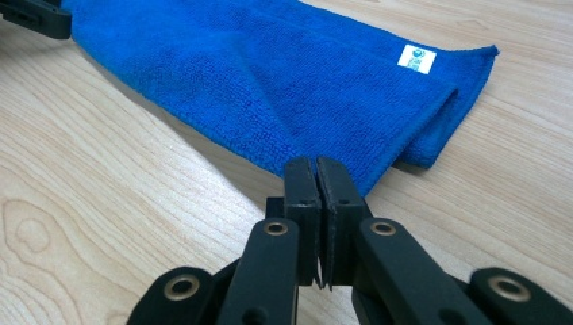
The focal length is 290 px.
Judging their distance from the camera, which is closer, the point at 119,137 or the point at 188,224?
the point at 188,224

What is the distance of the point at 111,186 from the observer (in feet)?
0.538

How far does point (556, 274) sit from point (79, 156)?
0.250 metres

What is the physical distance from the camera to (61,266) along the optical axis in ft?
0.463

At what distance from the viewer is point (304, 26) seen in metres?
0.225

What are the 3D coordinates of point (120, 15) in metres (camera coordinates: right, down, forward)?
(-0.131, -0.117, 0.232)

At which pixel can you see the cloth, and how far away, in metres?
(270, 75), 0.191 metres

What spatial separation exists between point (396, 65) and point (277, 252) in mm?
161

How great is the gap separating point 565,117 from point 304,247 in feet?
0.592

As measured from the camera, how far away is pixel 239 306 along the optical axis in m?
0.049

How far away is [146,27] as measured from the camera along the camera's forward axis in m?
0.217

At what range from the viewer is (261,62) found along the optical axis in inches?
7.78

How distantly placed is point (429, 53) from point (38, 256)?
0.833 feet

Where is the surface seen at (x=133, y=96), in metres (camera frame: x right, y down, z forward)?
(-0.106, -0.046, 0.203)

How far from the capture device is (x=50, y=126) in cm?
19.4

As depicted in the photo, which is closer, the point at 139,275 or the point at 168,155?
the point at 139,275

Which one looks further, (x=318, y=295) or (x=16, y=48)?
(x=16, y=48)

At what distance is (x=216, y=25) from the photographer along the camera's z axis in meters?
0.219
